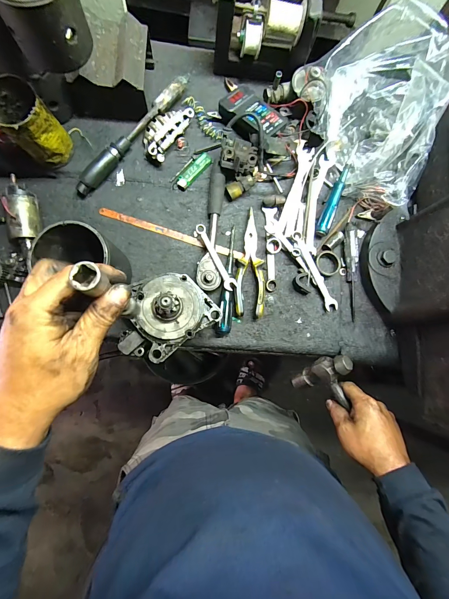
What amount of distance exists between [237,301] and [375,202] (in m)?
0.34

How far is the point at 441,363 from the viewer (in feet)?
1.39

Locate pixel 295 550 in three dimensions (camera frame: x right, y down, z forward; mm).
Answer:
(53, 188, 212)

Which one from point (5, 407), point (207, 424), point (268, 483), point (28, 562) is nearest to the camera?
point (5, 407)

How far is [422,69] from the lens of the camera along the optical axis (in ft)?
1.50

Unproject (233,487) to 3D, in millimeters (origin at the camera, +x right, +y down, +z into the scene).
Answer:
(8, 174, 261)

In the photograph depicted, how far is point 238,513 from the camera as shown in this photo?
235 mm

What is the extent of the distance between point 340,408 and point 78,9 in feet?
2.06

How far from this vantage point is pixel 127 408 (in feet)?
4.04

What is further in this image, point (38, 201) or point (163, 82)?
point (163, 82)

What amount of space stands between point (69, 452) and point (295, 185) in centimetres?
134.0

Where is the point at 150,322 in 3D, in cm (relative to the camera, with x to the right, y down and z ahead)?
(-11.1, 3.5, 42.2)

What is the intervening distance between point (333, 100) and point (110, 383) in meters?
1.25

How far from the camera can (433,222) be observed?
0.43 meters

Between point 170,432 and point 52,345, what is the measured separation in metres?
0.37

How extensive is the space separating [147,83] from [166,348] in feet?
1.63

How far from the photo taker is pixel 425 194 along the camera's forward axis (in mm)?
485

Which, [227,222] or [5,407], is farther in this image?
[227,222]

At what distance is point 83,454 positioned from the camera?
1.19 m

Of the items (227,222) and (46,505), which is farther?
(46,505)

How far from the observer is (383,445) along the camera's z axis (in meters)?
0.38

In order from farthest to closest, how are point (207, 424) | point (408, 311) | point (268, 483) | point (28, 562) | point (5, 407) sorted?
point (28, 562) → point (207, 424) → point (408, 311) → point (268, 483) → point (5, 407)

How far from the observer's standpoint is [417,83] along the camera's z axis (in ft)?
1.52
